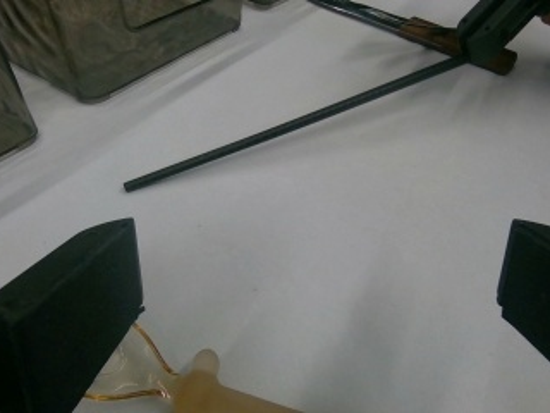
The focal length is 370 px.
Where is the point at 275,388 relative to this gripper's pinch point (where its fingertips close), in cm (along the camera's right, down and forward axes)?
(-1.2, 5.5, 1.5)

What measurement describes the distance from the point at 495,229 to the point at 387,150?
0.073 metres

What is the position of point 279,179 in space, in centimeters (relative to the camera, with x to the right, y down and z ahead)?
(0.2, -1.4, 19.5)

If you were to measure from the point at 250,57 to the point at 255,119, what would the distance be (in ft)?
0.244

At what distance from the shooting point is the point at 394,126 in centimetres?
23.7

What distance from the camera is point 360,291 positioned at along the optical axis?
0.157 metres

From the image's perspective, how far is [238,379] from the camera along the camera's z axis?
0.129 meters

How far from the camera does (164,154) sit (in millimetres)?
198

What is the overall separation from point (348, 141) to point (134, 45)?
5.41 inches

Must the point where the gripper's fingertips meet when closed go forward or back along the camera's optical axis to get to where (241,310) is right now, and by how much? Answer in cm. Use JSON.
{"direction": "forward", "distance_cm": 3.3}

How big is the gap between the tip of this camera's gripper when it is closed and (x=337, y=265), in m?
0.056

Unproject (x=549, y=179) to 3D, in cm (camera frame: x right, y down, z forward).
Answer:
(16.6, -1.6, 21.9)

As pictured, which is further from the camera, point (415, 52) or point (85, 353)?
point (415, 52)

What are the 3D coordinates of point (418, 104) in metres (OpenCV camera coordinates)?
(0.100, -0.072, 0.258)

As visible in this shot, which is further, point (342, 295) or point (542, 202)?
point (542, 202)

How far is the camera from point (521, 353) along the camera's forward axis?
0.477ft

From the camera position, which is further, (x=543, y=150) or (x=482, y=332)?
(x=543, y=150)

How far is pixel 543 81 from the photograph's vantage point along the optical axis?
302 millimetres

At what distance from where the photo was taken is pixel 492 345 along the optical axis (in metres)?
0.147

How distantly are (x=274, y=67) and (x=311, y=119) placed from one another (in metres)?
0.077

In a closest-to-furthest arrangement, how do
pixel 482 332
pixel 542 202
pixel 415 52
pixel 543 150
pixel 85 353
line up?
1. pixel 85 353
2. pixel 482 332
3. pixel 542 202
4. pixel 543 150
5. pixel 415 52

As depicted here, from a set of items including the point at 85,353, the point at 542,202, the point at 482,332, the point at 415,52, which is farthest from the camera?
the point at 415,52

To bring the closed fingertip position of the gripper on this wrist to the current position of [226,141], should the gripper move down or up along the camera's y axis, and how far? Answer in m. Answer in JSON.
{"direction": "up", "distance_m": 0.044}

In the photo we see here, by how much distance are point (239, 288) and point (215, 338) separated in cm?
2.2

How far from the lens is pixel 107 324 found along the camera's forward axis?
0.252 ft

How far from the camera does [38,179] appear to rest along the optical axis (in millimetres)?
177
